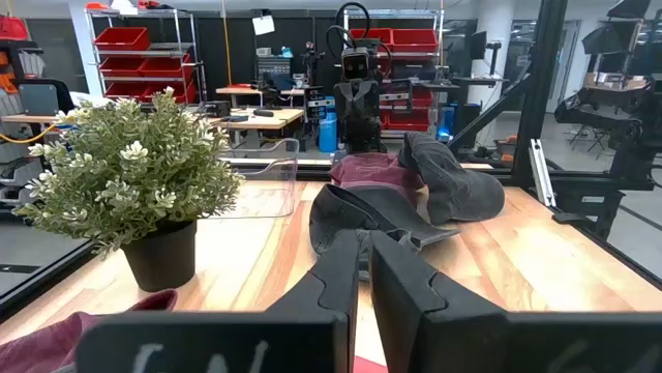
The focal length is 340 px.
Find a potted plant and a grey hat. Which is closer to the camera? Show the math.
Potted plant: at (143, 179), depth ≈ 31.2 cm
Grey hat: at (468, 196), depth ≈ 55.3 cm
Depths: 31.2 < 55.3
Closer to the camera: potted plant
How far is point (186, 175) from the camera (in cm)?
34.5
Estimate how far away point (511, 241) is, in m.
0.515
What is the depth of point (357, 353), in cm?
31.0
